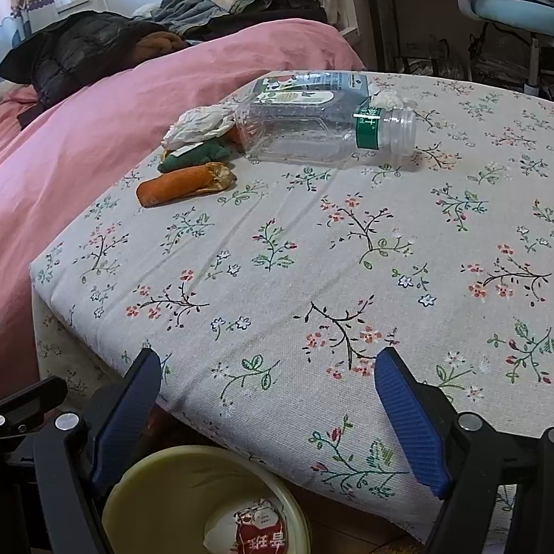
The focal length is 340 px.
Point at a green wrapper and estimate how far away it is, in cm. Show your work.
Pixel: (188, 157)
Endpoints: (161, 161), (230, 148)
Size in pixels = sqrt((230 - 161)^2 + (161 - 148)^2) = 70 px
Physical size ≈ 6.8 cm
Depth = focal length * physical size / size in pixels = 340 * 6.8 / 70 = 33.0 cm
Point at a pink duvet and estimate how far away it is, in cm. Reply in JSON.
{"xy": [20, 171], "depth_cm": 38.2}
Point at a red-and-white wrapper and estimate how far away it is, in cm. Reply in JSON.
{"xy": [260, 541], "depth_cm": 37.9}
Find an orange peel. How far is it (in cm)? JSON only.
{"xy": [179, 184], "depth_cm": 29.1}
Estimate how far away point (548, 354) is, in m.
0.125
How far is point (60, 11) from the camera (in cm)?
102.5
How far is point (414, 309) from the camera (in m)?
0.171
